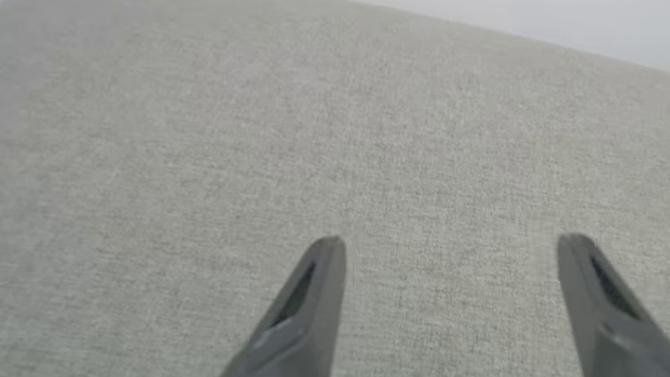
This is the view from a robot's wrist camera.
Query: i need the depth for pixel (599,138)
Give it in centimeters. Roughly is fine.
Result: In this image, the depth of pixel (599,138) is roughly 29 centimeters.
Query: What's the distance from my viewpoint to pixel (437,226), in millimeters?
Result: The camera sees pixel (437,226) at a depth of 235 millimeters.
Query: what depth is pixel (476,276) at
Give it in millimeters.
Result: Pixel (476,276) lies at roughly 216 millimeters from the camera.
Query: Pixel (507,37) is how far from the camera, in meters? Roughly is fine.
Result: Relative to the camera, pixel (507,37) sits at a depth of 0.41 meters.
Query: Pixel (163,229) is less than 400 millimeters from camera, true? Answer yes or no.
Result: Yes.
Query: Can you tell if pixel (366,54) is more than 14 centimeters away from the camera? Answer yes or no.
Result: Yes.
